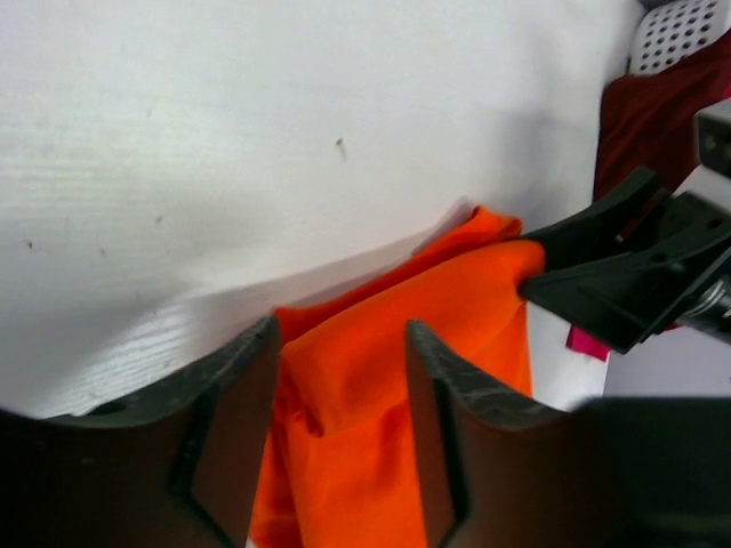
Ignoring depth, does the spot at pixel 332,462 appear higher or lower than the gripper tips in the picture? In the picture, the spot at pixel 332,462 appears lower than the gripper tips.
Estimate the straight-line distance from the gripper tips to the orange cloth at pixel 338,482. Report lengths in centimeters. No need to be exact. 9 cm in a straight line.
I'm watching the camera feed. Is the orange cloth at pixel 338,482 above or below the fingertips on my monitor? The orange cloth at pixel 338,482 appears below the fingertips in the image.
